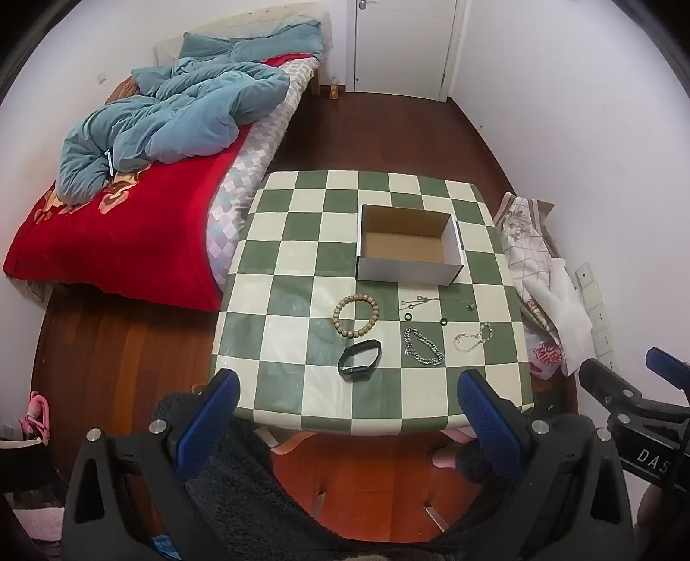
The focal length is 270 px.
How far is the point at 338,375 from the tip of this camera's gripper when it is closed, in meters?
0.28

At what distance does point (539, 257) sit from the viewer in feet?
2.64

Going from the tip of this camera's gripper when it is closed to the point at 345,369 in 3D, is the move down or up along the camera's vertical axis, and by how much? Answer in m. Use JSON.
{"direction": "down", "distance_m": 0.076}

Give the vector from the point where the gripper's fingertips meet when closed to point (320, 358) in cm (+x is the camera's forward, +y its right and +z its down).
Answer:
(27.5, -4.2, 6.9)

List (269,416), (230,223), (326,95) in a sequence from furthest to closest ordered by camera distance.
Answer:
(326,95)
(230,223)
(269,416)

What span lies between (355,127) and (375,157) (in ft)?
1.34

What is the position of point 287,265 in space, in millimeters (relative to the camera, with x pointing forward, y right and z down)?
(485, -112, -51)

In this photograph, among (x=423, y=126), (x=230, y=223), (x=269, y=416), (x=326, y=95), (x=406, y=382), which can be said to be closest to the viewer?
(x=269, y=416)

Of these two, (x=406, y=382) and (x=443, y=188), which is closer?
(x=406, y=382)

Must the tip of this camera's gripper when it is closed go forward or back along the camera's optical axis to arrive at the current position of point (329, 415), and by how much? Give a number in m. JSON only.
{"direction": "forward", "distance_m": 0.233}

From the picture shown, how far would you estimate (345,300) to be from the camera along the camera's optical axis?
0.45 meters

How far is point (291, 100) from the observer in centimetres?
92.1

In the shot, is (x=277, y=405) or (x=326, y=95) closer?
(x=277, y=405)

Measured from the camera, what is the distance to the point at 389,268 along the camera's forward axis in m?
0.43

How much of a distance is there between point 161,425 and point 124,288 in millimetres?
899

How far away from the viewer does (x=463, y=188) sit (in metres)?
0.61

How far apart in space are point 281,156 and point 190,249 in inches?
43.19

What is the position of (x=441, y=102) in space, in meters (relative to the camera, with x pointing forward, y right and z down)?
(1.920, 0.901, -1.816)

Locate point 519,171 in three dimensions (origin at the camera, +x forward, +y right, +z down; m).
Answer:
(1.101, 0.937, -0.655)

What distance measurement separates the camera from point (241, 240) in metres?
0.51

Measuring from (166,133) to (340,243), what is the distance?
2.014 feet

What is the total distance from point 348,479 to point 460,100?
8.534 feet

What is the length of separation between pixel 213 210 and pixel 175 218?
3.70 inches

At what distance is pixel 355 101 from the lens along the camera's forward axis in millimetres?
1802

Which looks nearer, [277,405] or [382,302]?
[277,405]

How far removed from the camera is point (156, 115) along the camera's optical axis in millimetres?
535

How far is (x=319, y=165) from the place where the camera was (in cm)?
132.6
